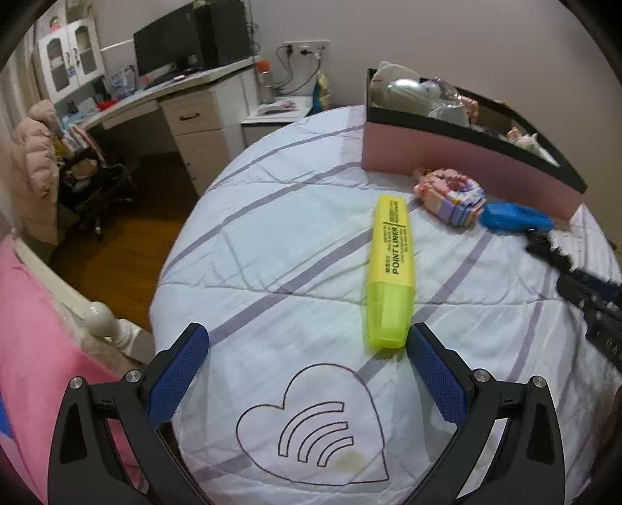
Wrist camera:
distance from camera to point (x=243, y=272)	13cm
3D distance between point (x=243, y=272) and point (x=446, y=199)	14cm
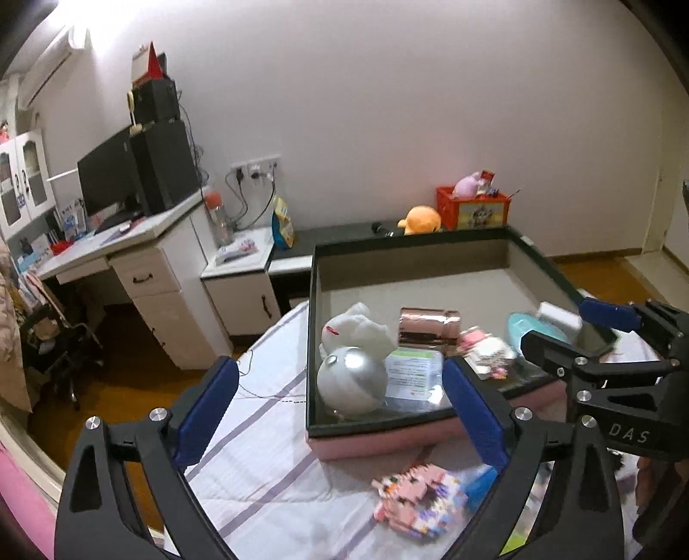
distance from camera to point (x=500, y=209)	103cm
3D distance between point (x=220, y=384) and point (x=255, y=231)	122cm
